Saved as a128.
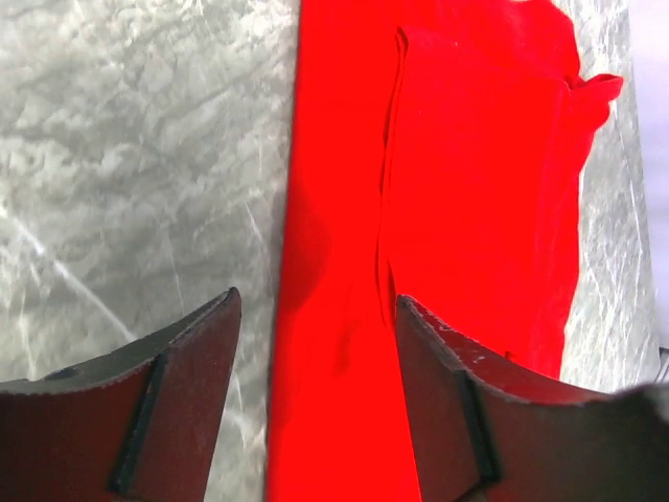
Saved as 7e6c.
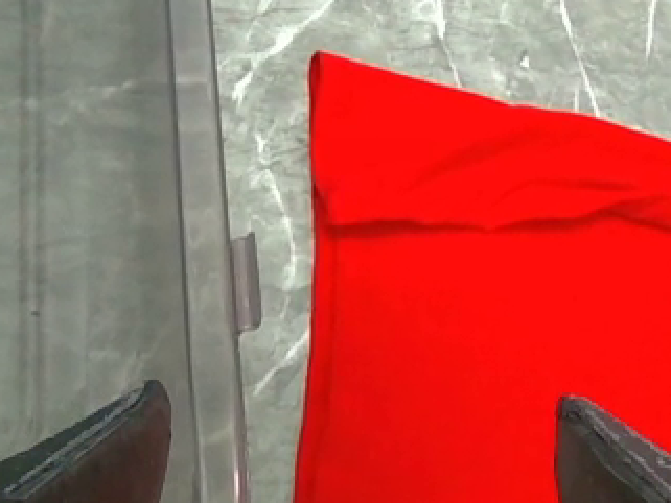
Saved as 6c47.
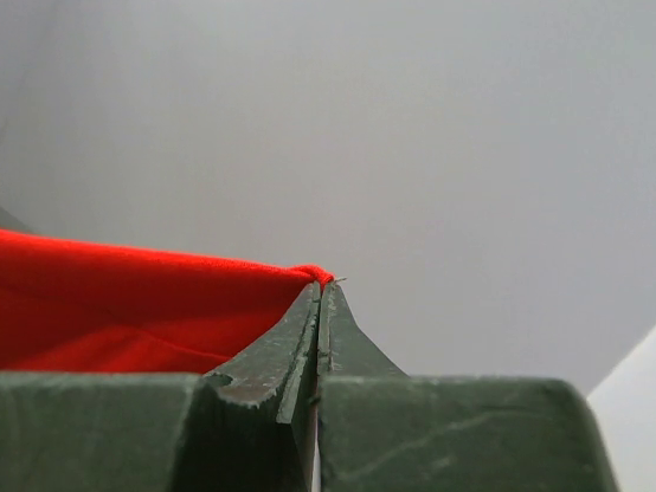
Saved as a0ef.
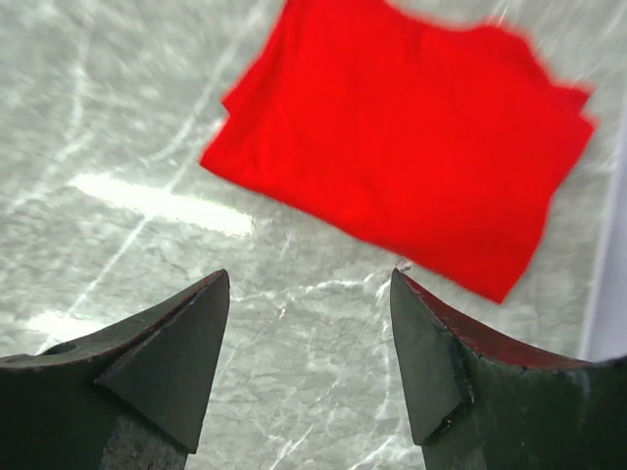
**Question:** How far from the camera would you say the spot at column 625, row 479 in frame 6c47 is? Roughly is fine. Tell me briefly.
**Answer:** That's 55 centimeters.

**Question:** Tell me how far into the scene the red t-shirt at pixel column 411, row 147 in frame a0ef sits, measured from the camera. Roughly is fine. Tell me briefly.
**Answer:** 34 centimeters, roughly.

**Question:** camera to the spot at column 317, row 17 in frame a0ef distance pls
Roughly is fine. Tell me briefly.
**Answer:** Looks like 34 centimeters.

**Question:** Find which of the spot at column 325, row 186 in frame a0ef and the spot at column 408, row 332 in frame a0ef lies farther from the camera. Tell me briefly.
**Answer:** the spot at column 325, row 186 in frame a0ef

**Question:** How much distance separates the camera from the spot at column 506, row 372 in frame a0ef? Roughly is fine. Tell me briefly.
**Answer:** Somewhere near 6 centimeters.

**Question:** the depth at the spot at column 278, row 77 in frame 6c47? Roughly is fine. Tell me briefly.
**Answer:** I'd estimate 79 centimeters.

